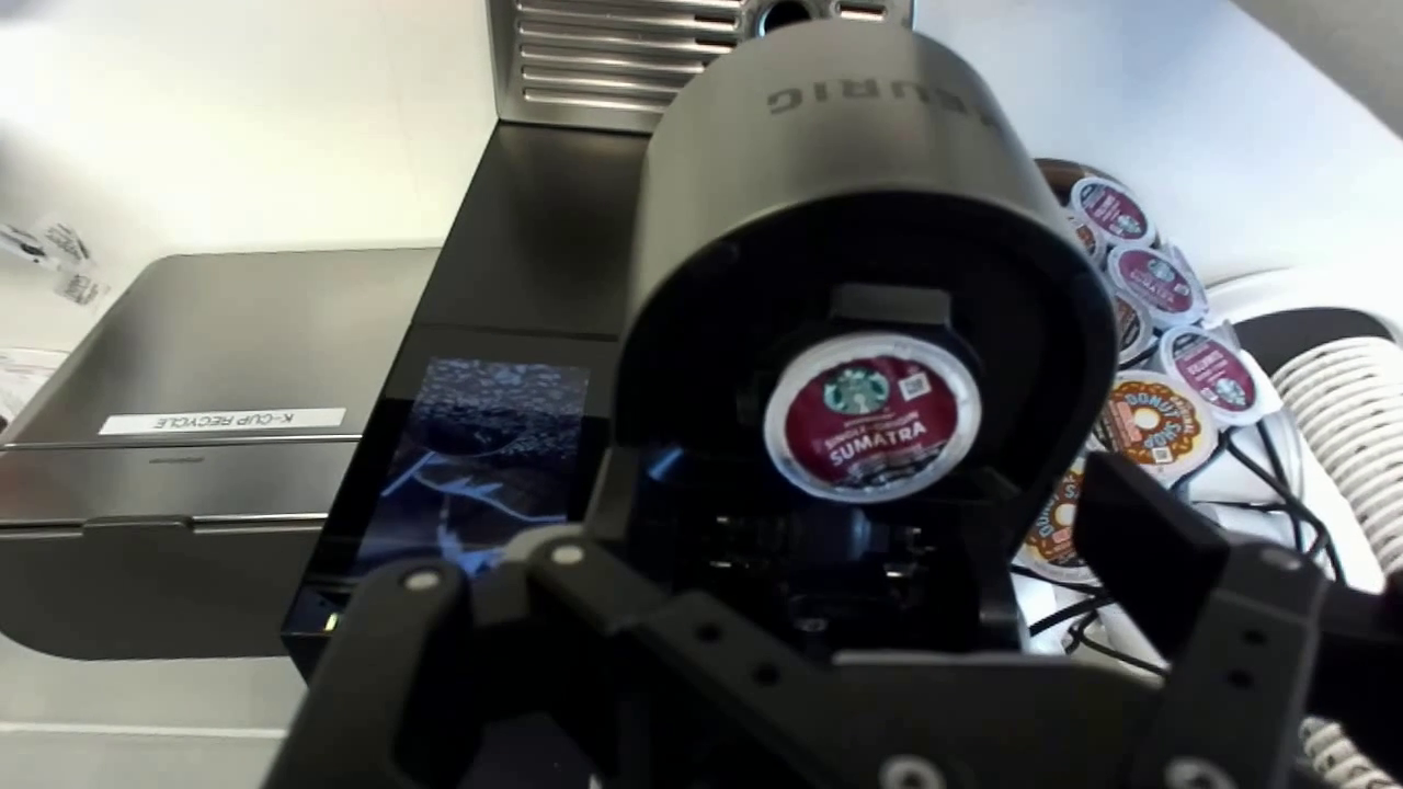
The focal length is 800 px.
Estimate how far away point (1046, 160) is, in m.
0.46
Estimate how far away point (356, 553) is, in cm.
22.4
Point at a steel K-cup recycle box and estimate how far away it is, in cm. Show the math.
Position in the image: (207, 363)
Edge pixels: (98, 659), (254, 253)
Size in the image = √((254 − 98)² + (659 − 253)²) = 435 px
Real size ≈ 24.3 cm
Depth = focal length × real size ÷ size in the image = 800 × 24.3 ÷ 435 = 44.7 cm
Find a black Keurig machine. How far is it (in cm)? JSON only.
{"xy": [833, 141], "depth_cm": 17.0}
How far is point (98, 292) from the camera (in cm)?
53.1
